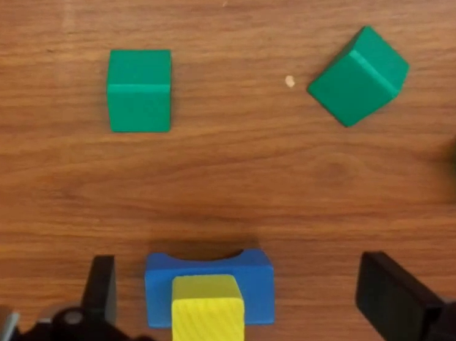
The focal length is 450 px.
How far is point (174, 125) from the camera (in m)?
0.224
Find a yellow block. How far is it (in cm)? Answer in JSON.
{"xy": [207, 304], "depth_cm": 17.7}
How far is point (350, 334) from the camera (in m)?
0.245
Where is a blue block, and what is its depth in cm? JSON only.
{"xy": [248, 266], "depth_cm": 20.7}
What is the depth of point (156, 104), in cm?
20.7
